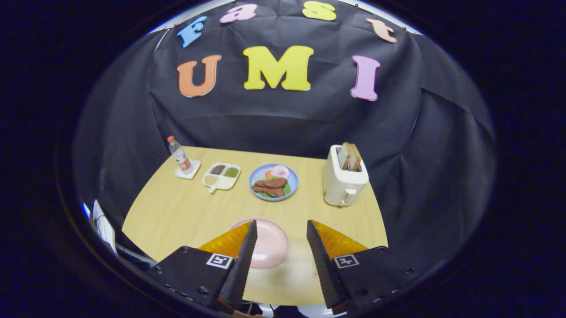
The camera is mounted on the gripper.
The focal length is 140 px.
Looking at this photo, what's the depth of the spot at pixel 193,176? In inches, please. 22.8 in.
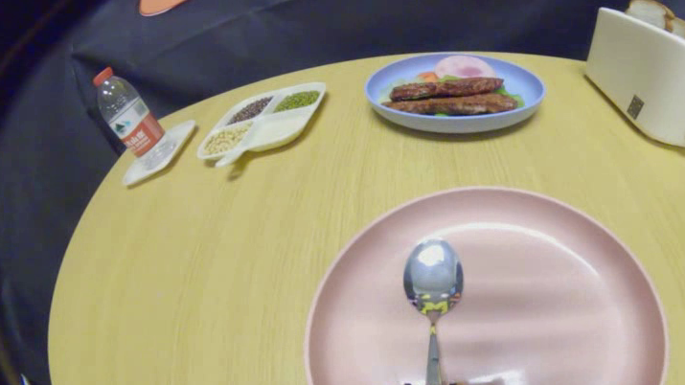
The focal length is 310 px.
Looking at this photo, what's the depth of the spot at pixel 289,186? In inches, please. 11.3 in.
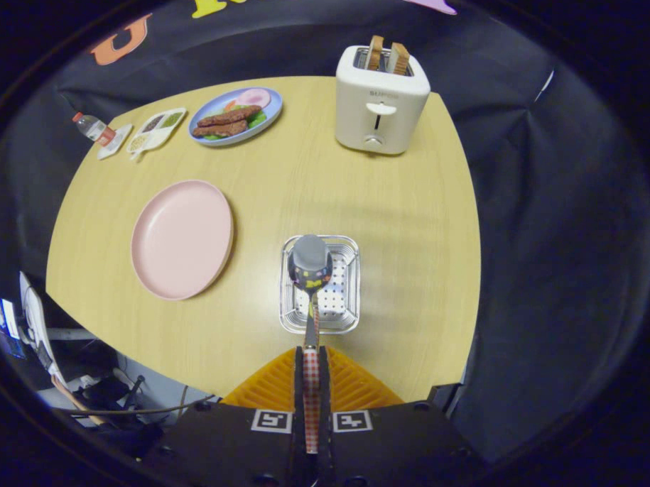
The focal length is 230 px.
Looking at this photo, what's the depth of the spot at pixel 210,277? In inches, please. 11.5 in.
